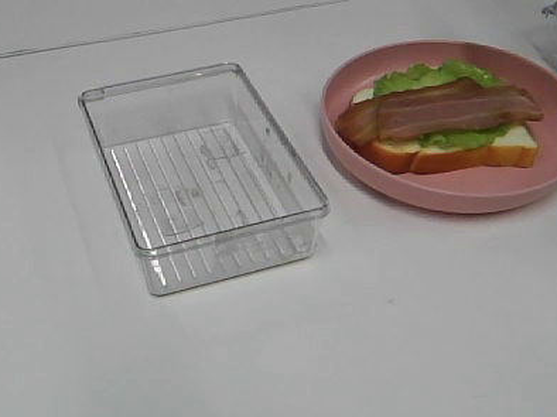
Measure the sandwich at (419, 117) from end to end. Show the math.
Actual span ≈ 16.5 cm
Opposite edges: (335, 124), (541, 109)
Apparent span = sqrt((541 - 335)^2 + (124 - 109)^2) = 207 px
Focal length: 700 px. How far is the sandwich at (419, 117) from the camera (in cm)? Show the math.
Depth = focal length * actual span / apparent span = 700 * 16.5 / 207 = 55.8 cm
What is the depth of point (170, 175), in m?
0.556
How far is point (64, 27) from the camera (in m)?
0.703
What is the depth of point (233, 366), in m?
0.436
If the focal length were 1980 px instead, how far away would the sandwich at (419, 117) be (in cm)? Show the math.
Depth = focal length * actual span / apparent span = 1980 * 16.5 / 207 = 157.8 cm
